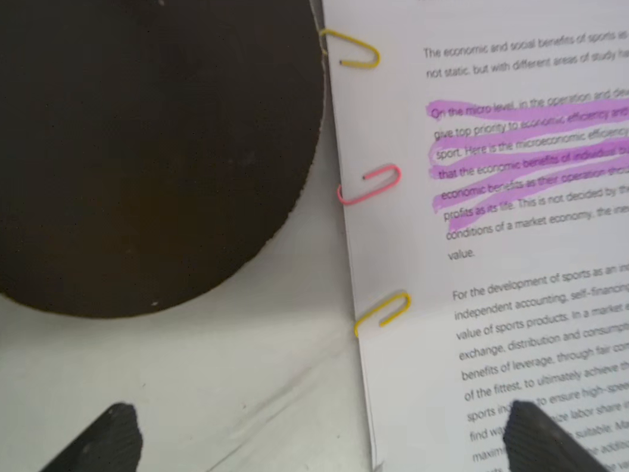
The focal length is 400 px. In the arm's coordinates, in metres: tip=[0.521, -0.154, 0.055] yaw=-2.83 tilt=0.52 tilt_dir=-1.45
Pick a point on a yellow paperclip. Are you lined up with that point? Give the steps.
Yellow paperclip: pixel (401, 294)
Going straight down, the gripper lands at: (301, 367)
Gap right in the picture: about 0.033 m
Gap up in the picture: about 0.021 m
Picture right, in the arm's axes = (cos(yaw), sin(yaw)) = (cos(-2.83), sin(-2.83)) = (-0.952, -0.307)
Picture up, in the arm's axes = (-sin(yaw), cos(yaw)) = (0.307, -0.952)
Move = gap right * picture right + gap up * picture up = 0.033 * (-0.952, -0.307) + 0.021 * (0.307, -0.952) = (-0.025, -0.030) m
Target = tip + move = (0.521, -0.154) + (-0.025, -0.030) = (0.496, -0.184) m
Length of the move = sqrt((-0.025)^2 + (-0.030)^2) = 0.039 m
Lined up (within 0.02 m)? 0.039 >= 0.02, so no
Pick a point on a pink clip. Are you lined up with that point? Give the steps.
Pink clip: pixel (385, 168)
Going straight down, the gripper lands at: (301, 367)
Gap right in the picture: about 0.028 m
Gap up in the picture: about 0.059 m
Picture right, in the arm's axes = (cos(yaw), sin(yaw)) = (cos(-2.83), sin(-2.83)) = (-0.952, -0.307)
Picture up, in the arm's axes = (-sin(yaw), cos(yaw)) = (0.307, -0.952)
Move = gap right * picture right + gap up * picture up = 0.028 * (-0.952, -0.307) + 0.059 * (0.307, -0.952) = (-0.009, -0.065) m
Target = tip + move = (0.521, -0.154) + (-0.009, -0.065) = (0.512, -0.219) m
Length of the move = sqrt((-0.009)^2 + (-0.065)^2) = 0.066 m
Lined up (within 0.02 m)? 0.066 >= 0.02, so no
